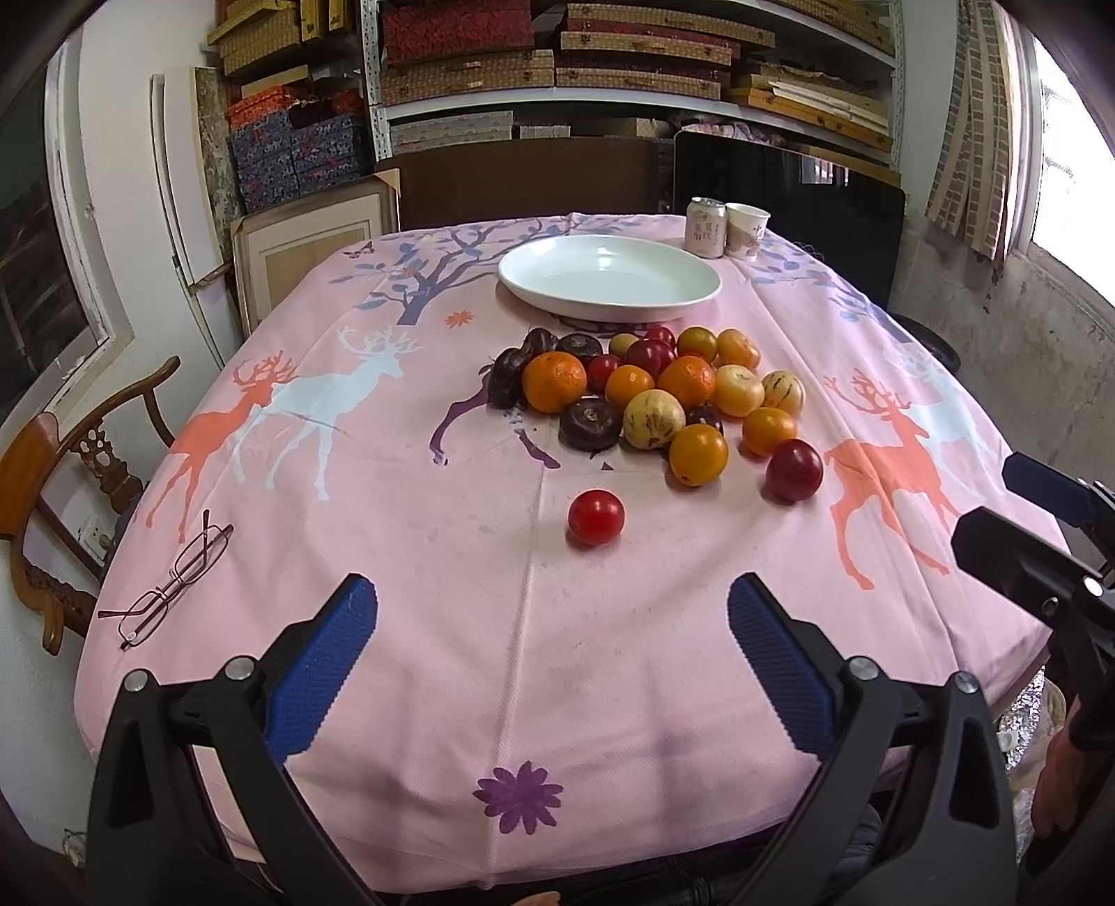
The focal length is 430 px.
What's the grasp width for the small bright red tomato located at (598, 511) (mm)? Answer in JSON. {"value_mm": 30}
Give me the depth of the white plate. Give it in mm. Answer in JSON. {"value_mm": 490}
Give me the depth of the paper cup. Give it in mm. Answer in JSON. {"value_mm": 530}
Give me the direct distance from the white plate located at (590, 278) to the paper cup located at (745, 221). Give it in mm. Answer in JSON. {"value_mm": 286}
